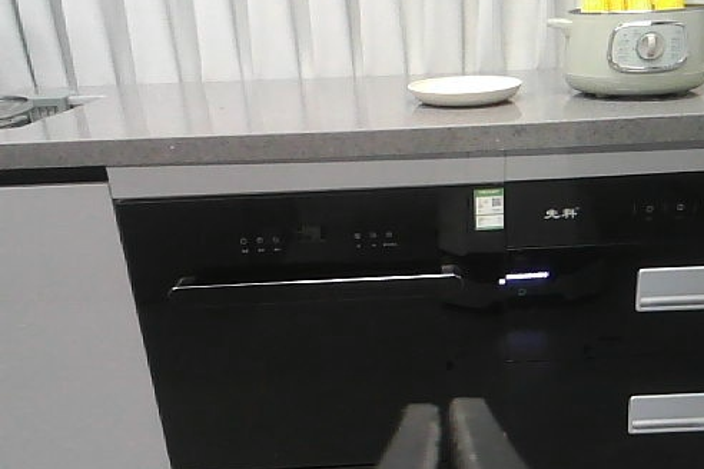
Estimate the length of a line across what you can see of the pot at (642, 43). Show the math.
Actual span ≈ 12.3 cm
Edges: (641, 12), (644, 95)
Span in pixels = √((644 - 641)² + (95 - 12)²) = 83 px
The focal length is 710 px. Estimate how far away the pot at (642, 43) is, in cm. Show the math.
Depth = focal length × actual span / span in pixels = 710 × 12.3 / 83 = 105.2 cm
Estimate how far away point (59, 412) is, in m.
1.17
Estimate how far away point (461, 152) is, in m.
1.03
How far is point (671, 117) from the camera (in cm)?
101.4
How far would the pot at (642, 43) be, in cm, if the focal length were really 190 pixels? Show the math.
Depth = focal length × actual span / span in pixels = 190 × 12.3 / 83 = 28.2 cm
